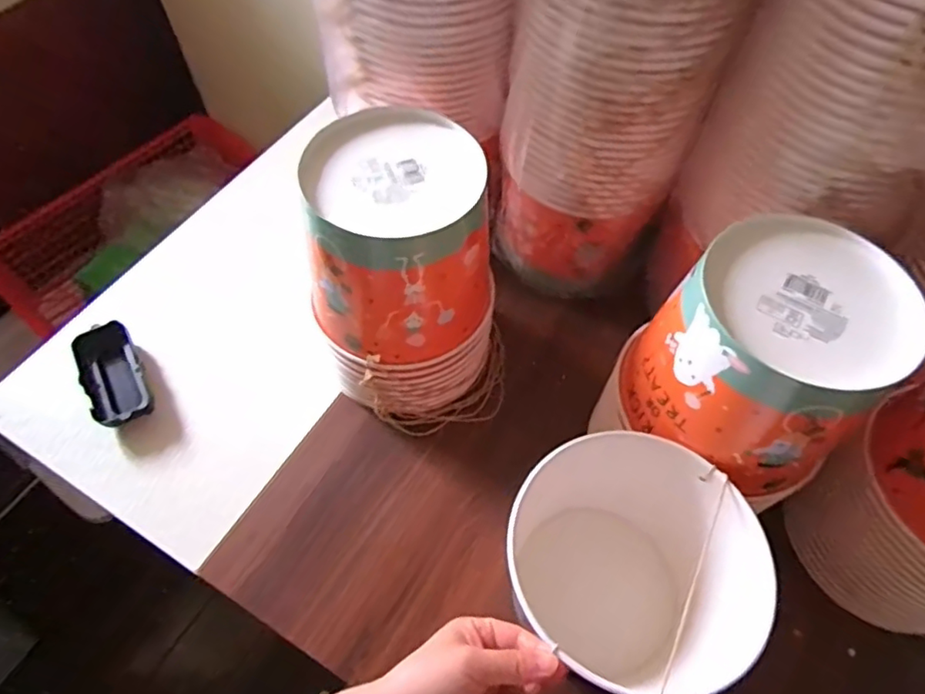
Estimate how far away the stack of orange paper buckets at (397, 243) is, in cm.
49.2
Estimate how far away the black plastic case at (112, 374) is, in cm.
53.8
